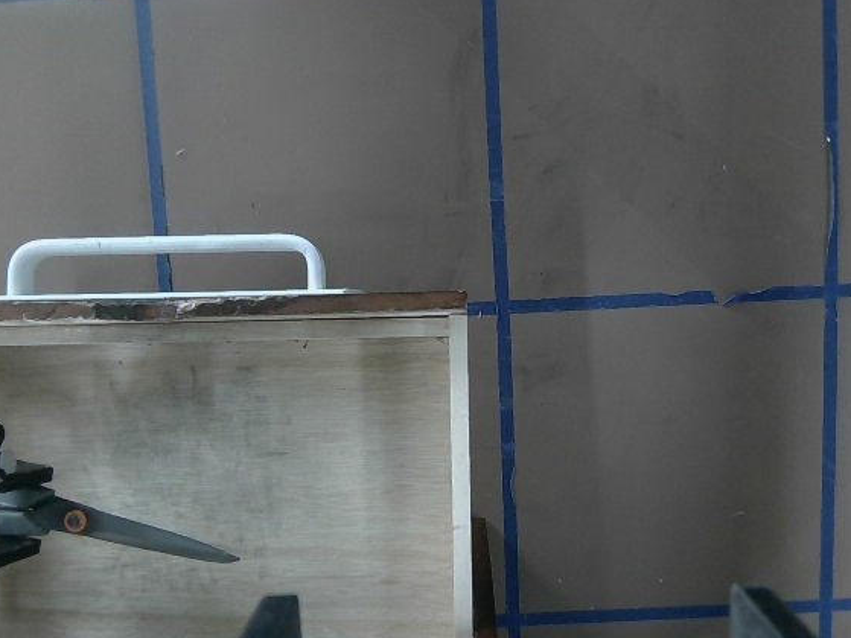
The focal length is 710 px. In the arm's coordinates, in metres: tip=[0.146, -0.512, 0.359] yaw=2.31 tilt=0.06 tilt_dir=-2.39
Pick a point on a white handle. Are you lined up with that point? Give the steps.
White handle: pixel (20, 280)
Going straight down, the gripper lands at: (479, 406)
Offset right in the image ≈ -0.242 m
Offset up in the image ≈ 0.089 m
Image right, in the arm's axes = (cos(yaw), sin(yaw)) = (cos(2.31), sin(2.31)) = (-0.674, 0.739)
Image up, in the arm's axes = (-sin(yaw), cos(yaw)) = (-0.739, -0.674)
Move = offset right * image right + offset up * image up = -0.242 * (-0.674, 0.739) + 0.089 * (-0.739, -0.674) = (0.097, -0.239) m
Target = tip + move = (0.146, -0.512) + (0.097, -0.239) = (0.243, -0.751) m
Length of the move = sqrt(0.097^2 + (-0.239)^2) = 0.258 m
Lined up (within 0.02 m)? 0.258 >= 0.02, so no
